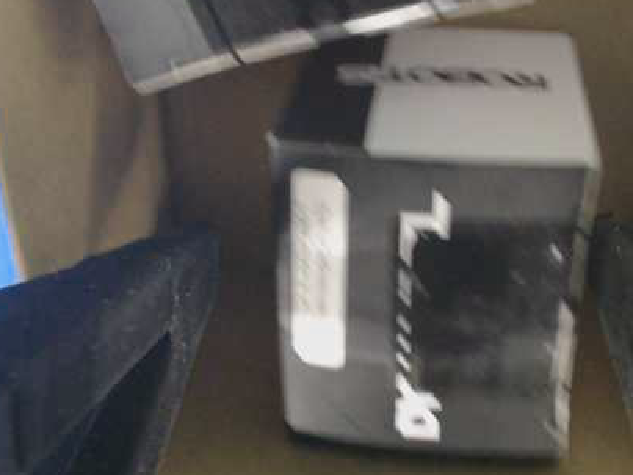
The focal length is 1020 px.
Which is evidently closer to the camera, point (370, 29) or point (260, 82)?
point (370, 29)

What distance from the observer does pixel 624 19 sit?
186 millimetres

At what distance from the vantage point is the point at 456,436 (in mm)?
173

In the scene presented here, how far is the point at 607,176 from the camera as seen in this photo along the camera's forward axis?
0.663 feet

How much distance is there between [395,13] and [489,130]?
26 mm

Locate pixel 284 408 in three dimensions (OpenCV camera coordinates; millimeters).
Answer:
(-6, 30, 178)

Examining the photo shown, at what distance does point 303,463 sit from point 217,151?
0.069 metres

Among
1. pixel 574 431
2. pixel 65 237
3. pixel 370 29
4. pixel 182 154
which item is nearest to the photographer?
pixel 370 29

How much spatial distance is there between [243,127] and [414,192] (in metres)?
0.067

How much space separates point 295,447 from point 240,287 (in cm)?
5.1

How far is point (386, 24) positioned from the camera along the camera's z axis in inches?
5.48

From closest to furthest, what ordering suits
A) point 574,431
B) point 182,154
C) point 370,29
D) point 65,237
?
point 370,29 → point 65,237 → point 574,431 → point 182,154

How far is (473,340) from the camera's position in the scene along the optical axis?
0.533ft

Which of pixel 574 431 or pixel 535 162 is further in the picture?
pixel 574 431

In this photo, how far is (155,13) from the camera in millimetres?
142

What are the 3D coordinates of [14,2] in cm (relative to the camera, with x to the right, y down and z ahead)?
(-4.1, -3.2, 14.2)

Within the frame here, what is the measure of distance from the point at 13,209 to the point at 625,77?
4.52 inches

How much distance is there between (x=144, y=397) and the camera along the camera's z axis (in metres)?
0.140

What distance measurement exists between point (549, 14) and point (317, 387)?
0.081m

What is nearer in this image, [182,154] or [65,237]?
[65,237]

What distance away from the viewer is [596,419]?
18.7cm

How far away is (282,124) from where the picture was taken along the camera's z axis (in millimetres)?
156

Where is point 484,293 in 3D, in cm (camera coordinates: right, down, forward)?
(2.6, 0.9, 15.8)
